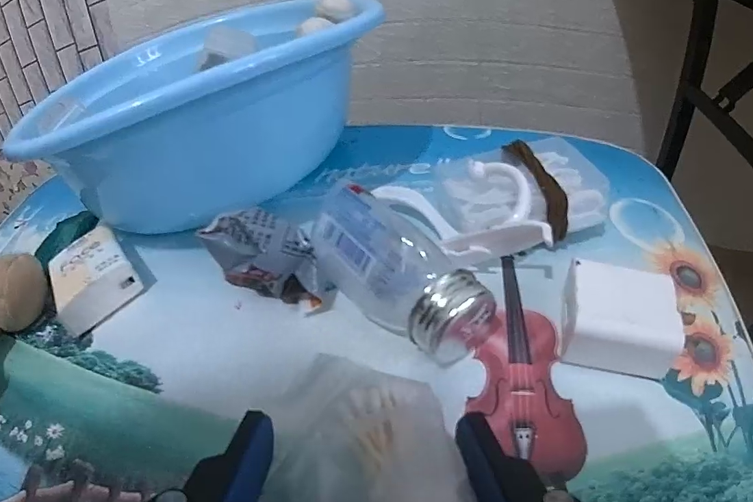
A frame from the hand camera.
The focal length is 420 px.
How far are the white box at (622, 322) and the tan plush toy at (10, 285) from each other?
288 mm
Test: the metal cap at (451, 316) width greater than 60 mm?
Nope
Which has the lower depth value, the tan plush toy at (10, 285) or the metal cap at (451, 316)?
The metal cap
